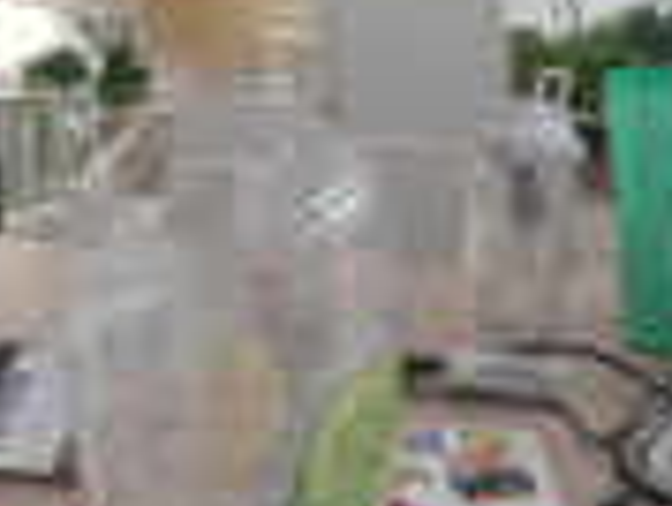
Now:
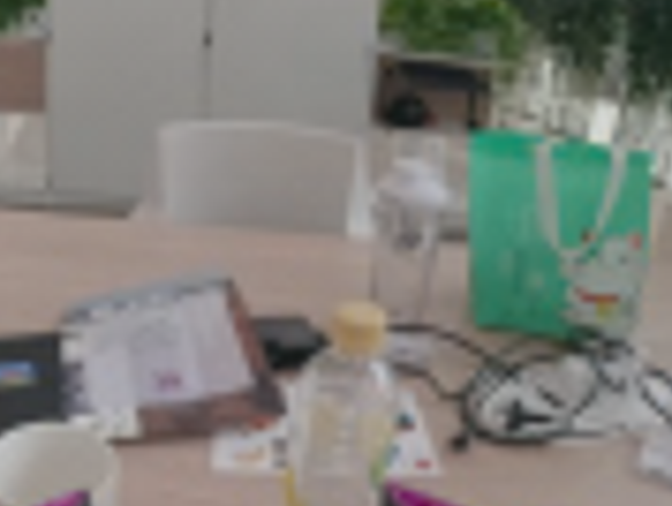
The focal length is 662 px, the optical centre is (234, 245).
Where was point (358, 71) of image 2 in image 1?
hidden
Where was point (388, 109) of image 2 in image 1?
hidden
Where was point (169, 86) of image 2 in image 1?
hidden
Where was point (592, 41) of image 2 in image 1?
out of view
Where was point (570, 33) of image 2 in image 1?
out of view
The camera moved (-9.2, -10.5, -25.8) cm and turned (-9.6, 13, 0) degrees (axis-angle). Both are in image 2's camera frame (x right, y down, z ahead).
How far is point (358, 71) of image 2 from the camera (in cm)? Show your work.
In image 1: hidden, so can't triangulate
Estimated depth ≈ 303.6 cm
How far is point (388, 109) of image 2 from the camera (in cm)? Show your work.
In image 1: hidden, so can't triangulate
Estimated depth ≈ 332.5 cm
